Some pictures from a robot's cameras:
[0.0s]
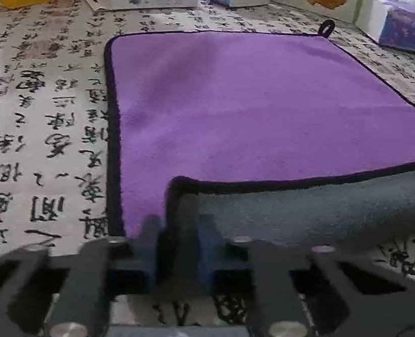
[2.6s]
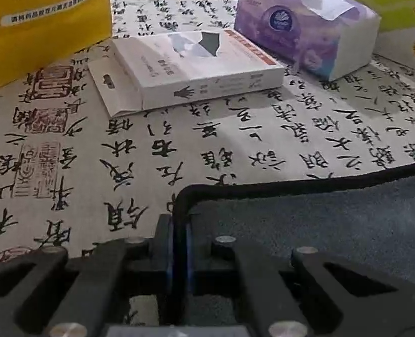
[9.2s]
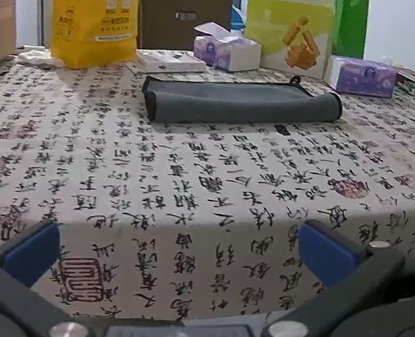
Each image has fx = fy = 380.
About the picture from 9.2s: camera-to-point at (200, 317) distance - 0.34 metres
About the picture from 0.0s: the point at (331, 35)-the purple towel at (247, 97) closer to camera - The purple towel at (247, 97)
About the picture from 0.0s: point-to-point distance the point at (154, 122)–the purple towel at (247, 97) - 0.09 metres
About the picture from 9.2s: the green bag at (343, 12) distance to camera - 0.82 metres
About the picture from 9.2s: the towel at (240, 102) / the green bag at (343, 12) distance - 0.51 metres
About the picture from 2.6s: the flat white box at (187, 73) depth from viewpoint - 0.29 metres
